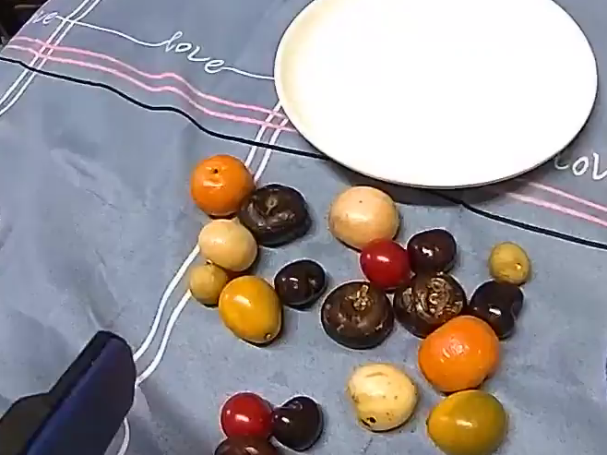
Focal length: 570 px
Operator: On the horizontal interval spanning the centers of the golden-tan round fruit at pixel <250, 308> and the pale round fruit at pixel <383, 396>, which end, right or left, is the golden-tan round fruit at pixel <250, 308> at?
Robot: Left
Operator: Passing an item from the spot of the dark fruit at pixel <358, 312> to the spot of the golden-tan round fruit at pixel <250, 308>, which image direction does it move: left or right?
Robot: Left
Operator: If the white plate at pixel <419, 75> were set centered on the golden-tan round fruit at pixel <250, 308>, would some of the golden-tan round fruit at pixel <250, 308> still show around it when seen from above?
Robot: No
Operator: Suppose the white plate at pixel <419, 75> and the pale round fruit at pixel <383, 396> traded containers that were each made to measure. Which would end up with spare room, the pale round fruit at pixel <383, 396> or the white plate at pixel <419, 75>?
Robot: The pale round fruit
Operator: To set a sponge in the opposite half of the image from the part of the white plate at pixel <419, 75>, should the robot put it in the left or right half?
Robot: Left
